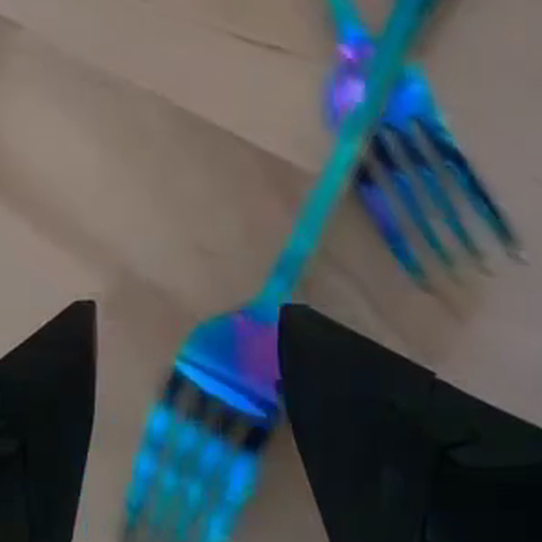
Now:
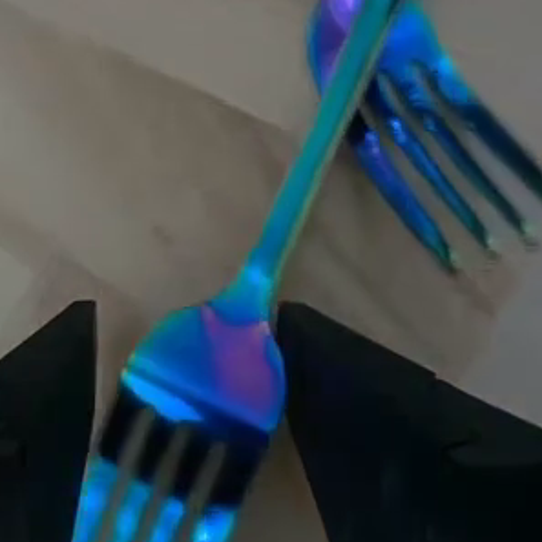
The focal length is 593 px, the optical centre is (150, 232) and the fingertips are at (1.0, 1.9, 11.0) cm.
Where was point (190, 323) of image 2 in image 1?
[227, 322]
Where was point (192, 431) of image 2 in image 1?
[227, 406]
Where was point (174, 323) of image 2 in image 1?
[214, 322]
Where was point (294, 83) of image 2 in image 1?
[313, 132]
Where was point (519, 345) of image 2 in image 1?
[479, 351]
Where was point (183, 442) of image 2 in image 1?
[217, 408]
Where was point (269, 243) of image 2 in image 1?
[290, 259]
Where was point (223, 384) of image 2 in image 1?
[250, 372]
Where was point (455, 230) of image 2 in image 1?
[429, 258]
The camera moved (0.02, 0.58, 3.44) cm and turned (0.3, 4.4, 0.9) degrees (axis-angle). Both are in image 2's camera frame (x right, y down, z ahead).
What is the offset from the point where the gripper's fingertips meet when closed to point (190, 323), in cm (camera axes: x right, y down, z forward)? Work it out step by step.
Same point in image 1: (227, 322)
Lens distortion: small
With the camera's turn undone = (227, 322) rotated by (-0.3, -4.4, -0.9) degrees = (183, 324)
Shift in x = 183 - 190 = -7 px, too small to triangulate
Depth ≈ 9.8 cm
Right of the camera = (x - centre x) × depth / focal length = (190 - 150) × 9.8 / 593 = 0.7 cm
Down from the camera = (y - centre y) × depth / focal length = (323 - 232) × 9.8 / 593 = 1.5 cm
Offset = (right, down, depth) - fingertips = (0.7, 1.5, 9.8) - (1.0, 1.9, 11.0) = (-0.3, -0.4, -1.2) cm
Would the fingertips close on that exact spot? yes
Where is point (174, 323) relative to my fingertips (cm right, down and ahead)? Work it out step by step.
Same point in image 1: (214, 322)
Lens distortion: small
With the camera's turn undone = (214, 322) rotated by (-0.3, -4.4, -0.9) degrees = (170, 324)
Shift in x = 170 - 174 = -4 px, too small to triangulate
Depth ≈ 9.8 cm
Right of the camera = (x - centre x) × depth / focal length = (174 - 150) × 9.8 / 593 = 0.4 cm
Down from the camera = (y - centre y) × depth / focal length = (323 - 232) × 9.8 / 593 = 1.5 cm
Offset = (right, down, depth) - fingertips = (0.4, 1.5, 9.8) - (1.0, 1.9, 11.0) = (-0.6, -0.4, -1.2) cm
Would the fingertips close on that exact spot? yes
